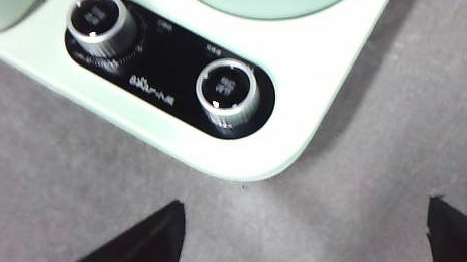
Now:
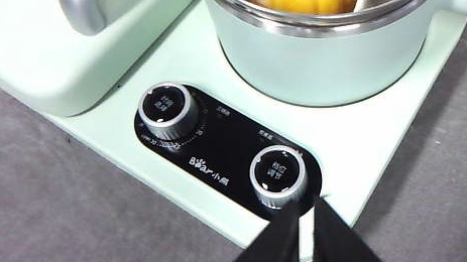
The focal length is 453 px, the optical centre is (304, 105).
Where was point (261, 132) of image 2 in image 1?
[208, 47]
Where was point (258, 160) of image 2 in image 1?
[205, 76]
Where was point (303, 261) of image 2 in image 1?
[258, 179]
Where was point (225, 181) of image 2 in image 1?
[170, 100]
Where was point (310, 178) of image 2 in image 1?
[262, 94]
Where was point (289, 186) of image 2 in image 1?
[240, 102]
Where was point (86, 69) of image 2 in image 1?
out of view
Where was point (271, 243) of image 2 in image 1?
on the gripper
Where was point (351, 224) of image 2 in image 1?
[307, 140]
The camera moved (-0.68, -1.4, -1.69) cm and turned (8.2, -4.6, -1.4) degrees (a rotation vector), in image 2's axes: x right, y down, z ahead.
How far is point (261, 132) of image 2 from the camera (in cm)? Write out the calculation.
Same point in image 1: (208, 47)
Lens distortion: small
Corrected for the turn = (208, 47) rotated by (-8.2, 4.6, 1.4) degrees = (247, 111)
Shift in y = 111 - 132 = -21 px
Pixels from centre = 111 - 105 = 6 px
Depth = (focal length · move down - pixels from centre · move ahead) / shift = (453 · (-1.4) - 6 · (-1.69)) / (-21) = (-634.2 - (-10.14)) / (-21) = -624.06 / (-21) = 29.7 cm
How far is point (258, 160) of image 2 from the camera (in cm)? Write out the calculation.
Same point in image 1: (205, 76)
Lens distortion: small
Corrected for the turn = (205, 76) rotated by (-8.2, 4.6, 1.4) degrees = (242, 139)
Shift in y = 139 - 160 = -21 px
Pixels from centre = 139 - 105 = 34 px
Depth = (focal length · move down - pixels from centre · move ahead) / shift = (453 · (-1.4) - 34 · (-1.69)) / (-21) = (-634.2 - (-57.46)) / (-21) = -576.74 / (-21) = 27.5 cm
